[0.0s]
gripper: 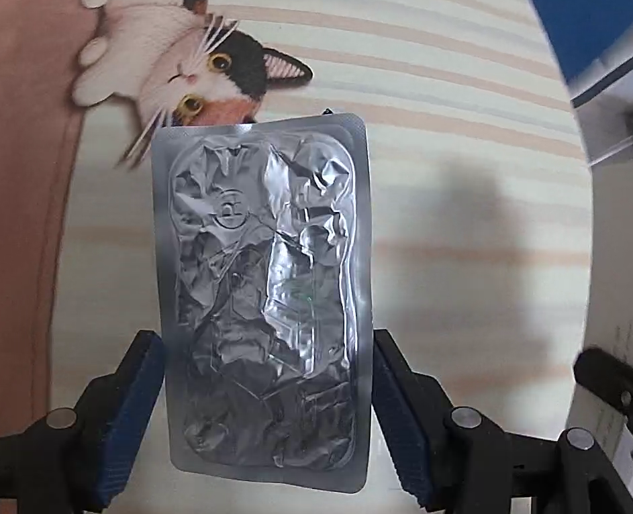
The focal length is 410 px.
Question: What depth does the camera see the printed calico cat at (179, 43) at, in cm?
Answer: 27.8 centimeters

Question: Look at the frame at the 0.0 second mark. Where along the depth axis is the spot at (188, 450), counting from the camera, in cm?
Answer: 10.2 centimeters

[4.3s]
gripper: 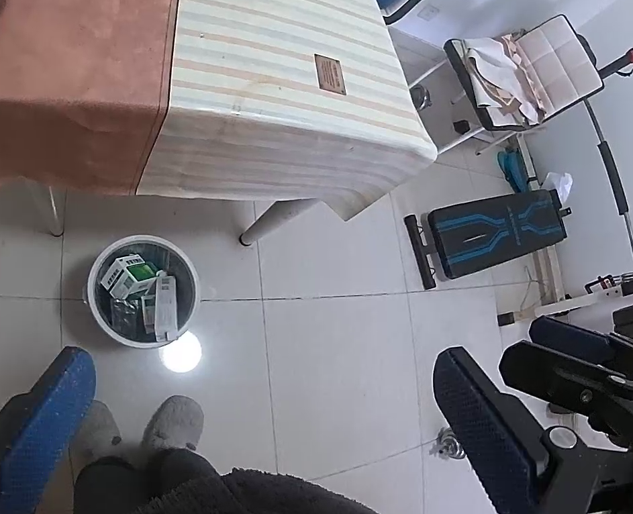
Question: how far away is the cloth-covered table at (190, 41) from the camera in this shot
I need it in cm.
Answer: 49.4 centimeters

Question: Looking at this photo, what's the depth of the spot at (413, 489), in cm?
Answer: 134.7 centimeters

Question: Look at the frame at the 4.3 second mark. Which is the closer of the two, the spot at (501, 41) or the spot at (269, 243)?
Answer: the spot at (269, 243)

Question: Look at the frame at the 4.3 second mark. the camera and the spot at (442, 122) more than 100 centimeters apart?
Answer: yep

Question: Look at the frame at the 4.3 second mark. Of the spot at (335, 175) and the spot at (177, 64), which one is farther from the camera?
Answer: the spot at (335, 175)

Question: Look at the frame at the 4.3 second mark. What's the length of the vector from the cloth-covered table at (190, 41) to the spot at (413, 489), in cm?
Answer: 154.6 centimeters

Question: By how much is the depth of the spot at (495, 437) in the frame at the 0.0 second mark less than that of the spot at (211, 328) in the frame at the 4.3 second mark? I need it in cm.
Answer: 105.2 centimeters

